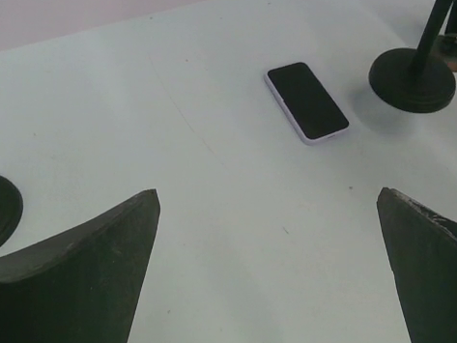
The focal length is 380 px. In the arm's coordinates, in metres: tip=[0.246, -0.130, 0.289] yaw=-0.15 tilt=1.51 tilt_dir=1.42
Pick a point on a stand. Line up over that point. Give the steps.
Stand: pixel (412, 80)
Going straight down, the gripper lands at: (253, 326)
Gap right in the image ~ 0.196 m
Gap up in the image ~ 0.279 m
Image right, in the arm's axes = (cos(yaw), sin(yaw)) = (cos(-0.15), sin(-0.15)) = (0.989, -0.149)
Image up, in the arm's axes = (-sin(yaw), cos(yaw)) = (0.149, 0.989)
Move = gap right * image right + gap up * image up = 0.196 * (0.989, -0.149) + 0.279 * (0.149, 0.989) = (0.235, 0.247) m
New position = tip + move = (0.246, -0.130) + (0.235, 0.247) = (0.481, 0.117) m
Length of the move = sqrt(0.235**2 + 0.247**2) = 0.341 m
Lined up before the move (within 0.02 m)? 0.341 >= 0.02, so no
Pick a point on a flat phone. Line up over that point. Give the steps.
Flat phone: pixel (308, 101)
Going straight down, the gripper lands at: (253, 326)
Gap right in the image ~ 0.073 m
Gap up in the image ~ 0.302 m
Image right, in the arm's axes = (cos(yaw), sin(yaw)) = (cos(-0.15), sin(-0.15)) = (0.989, -0.149)
Image up, in the arm's axes = (-sin(yaw), cos(yaw)) = (0.149, 0.989)
Move = gap right * image right + gap up * image up = 0.073 * (0.989, -0.149) + 0.302 * (0.149, 0.989) = (0.117, 0.288) m
New position = tip + move = (0.246, -0.130) + (0.117, 0.288) = (0.363, 0.158) m
Length of the move = sqrt(0.117**2 + 0.288**2) = 0.311 m
Lined up before the move (within 0.02 m)? 0.311 >= 0.02, so no
